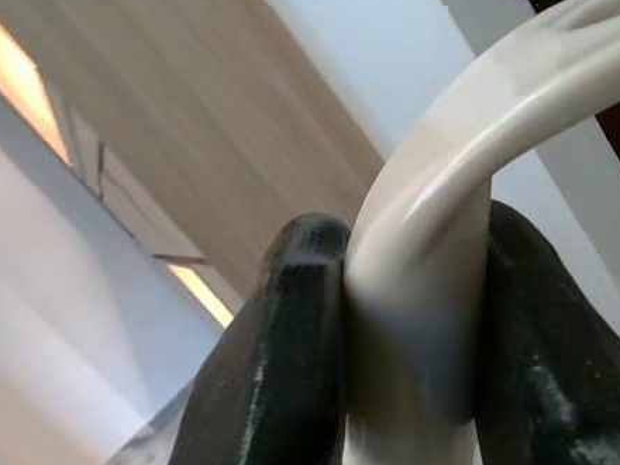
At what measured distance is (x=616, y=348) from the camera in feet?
0.189

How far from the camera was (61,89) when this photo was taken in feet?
3.306

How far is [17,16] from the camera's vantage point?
3.223 ft

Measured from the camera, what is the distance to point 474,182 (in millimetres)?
63

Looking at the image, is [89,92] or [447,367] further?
[89,92]

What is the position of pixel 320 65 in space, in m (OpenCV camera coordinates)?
(0.023, -0.328, 1.122)

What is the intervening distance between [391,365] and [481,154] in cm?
3.0

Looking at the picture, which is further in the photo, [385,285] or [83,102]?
[83,102]

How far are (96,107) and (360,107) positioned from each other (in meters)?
0.477

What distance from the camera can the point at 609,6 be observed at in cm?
6.3

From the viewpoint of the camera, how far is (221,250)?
3.561 feet

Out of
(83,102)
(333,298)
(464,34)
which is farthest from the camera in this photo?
(83,102)

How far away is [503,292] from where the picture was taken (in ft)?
0.215

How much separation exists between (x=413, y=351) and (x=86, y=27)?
107.9 centimetres

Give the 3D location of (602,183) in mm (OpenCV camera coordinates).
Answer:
(471, -79, 876)

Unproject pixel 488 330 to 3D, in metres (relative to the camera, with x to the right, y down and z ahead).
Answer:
(0.022, 0.012, 0.067)

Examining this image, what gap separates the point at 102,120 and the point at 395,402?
103.7 cm

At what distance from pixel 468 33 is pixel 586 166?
0.283 meters

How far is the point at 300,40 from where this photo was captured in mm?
1112

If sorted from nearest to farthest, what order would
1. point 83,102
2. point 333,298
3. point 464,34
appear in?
1. point 333,298
2. point 464,34
3. point 83,102

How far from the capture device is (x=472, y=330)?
2.80 inches
